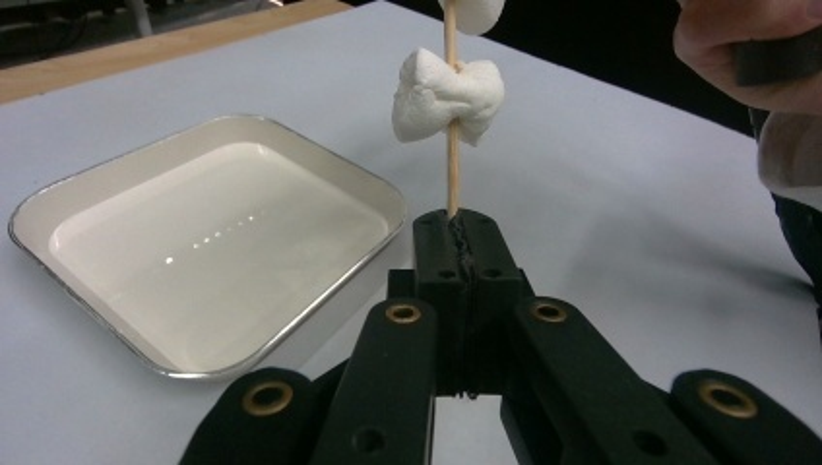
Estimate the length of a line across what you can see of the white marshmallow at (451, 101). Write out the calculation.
Actual span ~ 2.8 cm
Endpoints: (397, 92), (496, 110)
Span in pixels = sqrt((496 - 397)**2 + (110 - 92)**2) = 101 px
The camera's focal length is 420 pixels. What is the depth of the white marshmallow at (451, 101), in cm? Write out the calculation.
Distance from the camera = focal length * actual span / span in pixels = 420 * 2.8 / 101 = 11.6 cm
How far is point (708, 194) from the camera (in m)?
0.333
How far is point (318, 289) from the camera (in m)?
0.209
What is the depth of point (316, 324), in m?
0.196
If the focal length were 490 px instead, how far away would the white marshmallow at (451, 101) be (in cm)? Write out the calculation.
Distance from the camera = focal length * actual span / span in pixels = 490 * 2.8 / 101 = 13.6 cm
